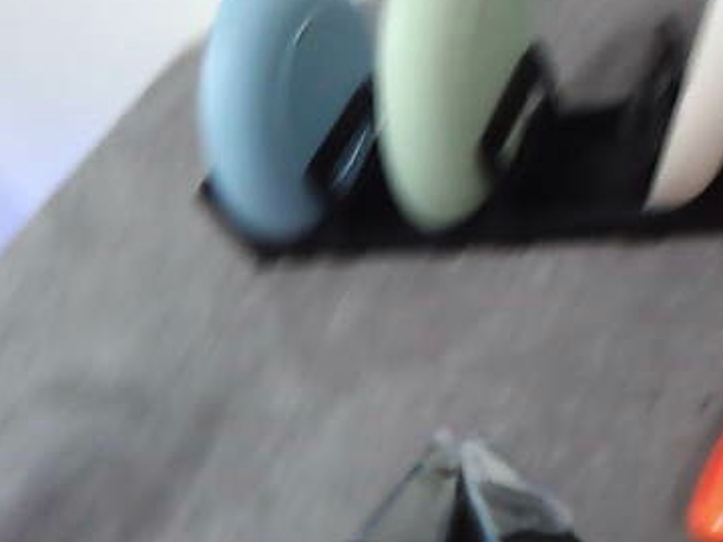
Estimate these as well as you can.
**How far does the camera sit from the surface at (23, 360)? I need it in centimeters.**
78.7 centimetres

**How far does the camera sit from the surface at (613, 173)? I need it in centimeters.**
53.4 centimetres

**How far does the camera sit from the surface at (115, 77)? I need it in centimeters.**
118.9 centimetres

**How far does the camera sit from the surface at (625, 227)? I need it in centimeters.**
50.2 centimetres

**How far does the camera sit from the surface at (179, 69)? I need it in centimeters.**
110.9 centimetres

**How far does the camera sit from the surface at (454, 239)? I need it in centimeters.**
58.0 centimetres

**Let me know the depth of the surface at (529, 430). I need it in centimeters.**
44.9 centimetres

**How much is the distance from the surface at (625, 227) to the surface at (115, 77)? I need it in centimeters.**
85.3 centimetres

